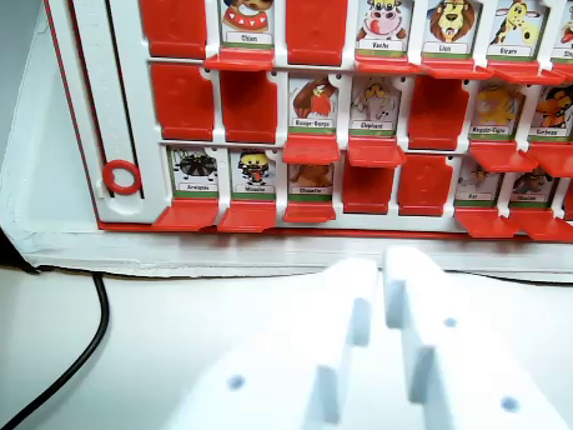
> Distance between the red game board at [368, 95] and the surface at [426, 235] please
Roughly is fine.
Going straight from the red game board at [368, 95] to the surface at [426, 235] covers 4in.
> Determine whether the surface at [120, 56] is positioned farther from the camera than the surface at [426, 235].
no
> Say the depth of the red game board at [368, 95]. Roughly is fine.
The camera sees the red game board at [368, 95] at a depth of 9in.
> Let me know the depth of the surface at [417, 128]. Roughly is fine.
The scene depth at the surface at [417, 128] is 9in.
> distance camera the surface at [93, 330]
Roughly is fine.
Seen from the camera, the surface at [93, 330] lies at a depth of 10in.
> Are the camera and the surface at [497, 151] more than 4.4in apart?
yes
